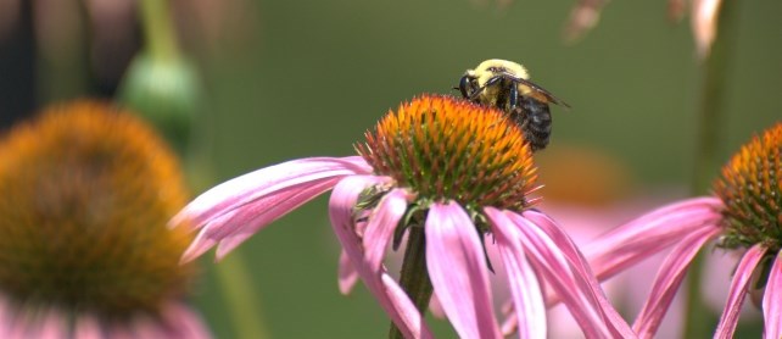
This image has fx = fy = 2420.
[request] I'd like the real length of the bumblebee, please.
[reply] 1.9 cm.
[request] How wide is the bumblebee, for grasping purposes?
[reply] 0.8 cm.
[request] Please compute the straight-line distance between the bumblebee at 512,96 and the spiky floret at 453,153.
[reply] 3.6 cm.
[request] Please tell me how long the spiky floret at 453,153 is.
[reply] 3.0 cm.
